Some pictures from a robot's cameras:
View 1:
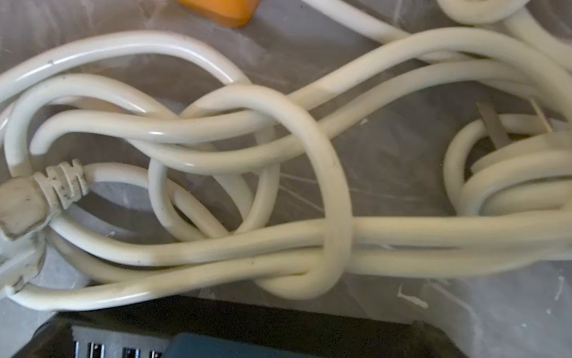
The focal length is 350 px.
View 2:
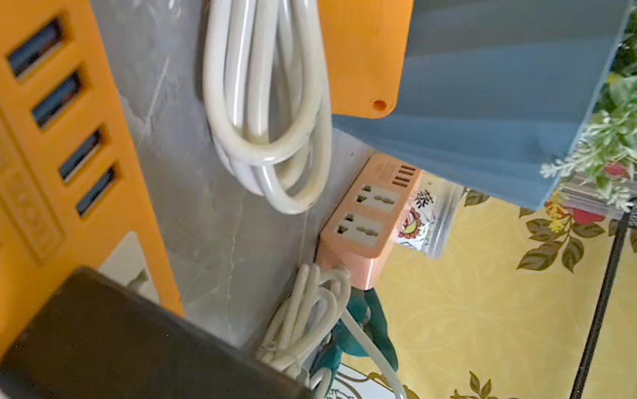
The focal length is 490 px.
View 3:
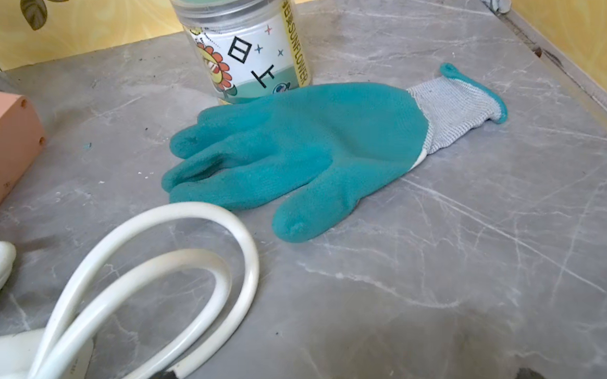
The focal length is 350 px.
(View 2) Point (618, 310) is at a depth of 32 in.
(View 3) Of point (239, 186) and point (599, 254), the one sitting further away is point (239, 186).
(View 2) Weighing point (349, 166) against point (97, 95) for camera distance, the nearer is point (97, 95).
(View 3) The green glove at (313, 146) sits 9 in from the camera.
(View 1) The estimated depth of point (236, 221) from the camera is 6 in.
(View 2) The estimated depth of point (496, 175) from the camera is 11 in.
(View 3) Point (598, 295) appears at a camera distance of 6 in.
